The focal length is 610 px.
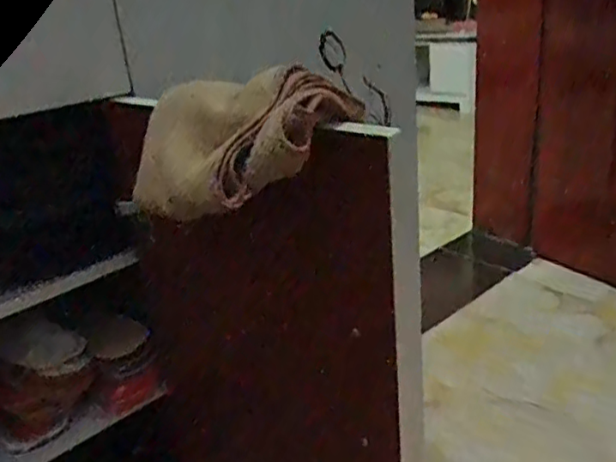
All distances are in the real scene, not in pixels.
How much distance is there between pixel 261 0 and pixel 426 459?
1.012 metres

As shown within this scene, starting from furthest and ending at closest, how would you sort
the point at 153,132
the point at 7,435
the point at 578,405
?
the point at 578,405 > the point at 7,435 > the point at 153,132

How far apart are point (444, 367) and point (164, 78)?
1181mm

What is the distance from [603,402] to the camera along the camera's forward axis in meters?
1.337

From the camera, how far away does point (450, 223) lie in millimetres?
2685

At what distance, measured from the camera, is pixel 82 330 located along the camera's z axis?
62.4 cm

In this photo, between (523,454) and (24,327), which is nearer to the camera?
(24,327)

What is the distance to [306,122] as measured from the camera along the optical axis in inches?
13.60

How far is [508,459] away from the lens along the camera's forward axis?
1.186 metres

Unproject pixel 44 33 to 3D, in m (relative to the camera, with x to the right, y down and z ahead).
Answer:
(-0.222, -0.166, 0.518)

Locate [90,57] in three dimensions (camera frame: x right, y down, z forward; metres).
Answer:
(-0.186, -0.148, 0.525)

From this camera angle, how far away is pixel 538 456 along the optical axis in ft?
3.911

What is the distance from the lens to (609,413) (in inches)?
52.70

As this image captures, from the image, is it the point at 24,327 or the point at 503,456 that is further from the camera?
the point at 503,456

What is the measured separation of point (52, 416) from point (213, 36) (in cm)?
40.8

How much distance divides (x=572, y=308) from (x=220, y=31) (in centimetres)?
157.9

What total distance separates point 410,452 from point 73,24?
99.9 cm

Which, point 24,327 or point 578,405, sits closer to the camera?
point 24,327

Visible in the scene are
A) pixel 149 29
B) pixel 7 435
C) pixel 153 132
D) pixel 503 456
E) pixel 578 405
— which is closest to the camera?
pixel 153 132

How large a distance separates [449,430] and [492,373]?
0.279 metres

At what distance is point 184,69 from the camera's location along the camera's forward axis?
1.693ft

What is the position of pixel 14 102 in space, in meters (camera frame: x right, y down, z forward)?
(-0.257, -0.112, 0.536)

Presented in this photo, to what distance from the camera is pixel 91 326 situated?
0.625 metres
